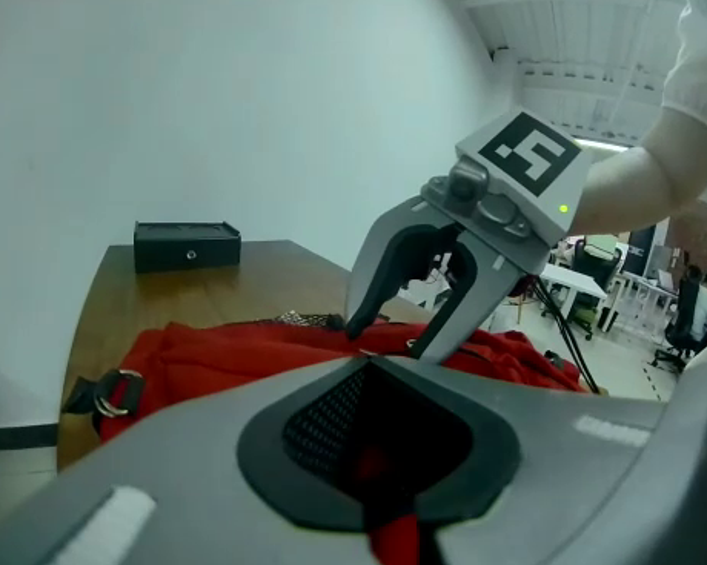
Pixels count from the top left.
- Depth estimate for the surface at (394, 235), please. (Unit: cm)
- 14.4 cm
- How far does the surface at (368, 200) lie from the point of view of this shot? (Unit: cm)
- 109.8 cm
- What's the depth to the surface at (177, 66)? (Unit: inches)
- 14.5 in
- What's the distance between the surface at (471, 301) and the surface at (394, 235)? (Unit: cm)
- 6.1 cm
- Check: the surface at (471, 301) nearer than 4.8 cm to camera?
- no
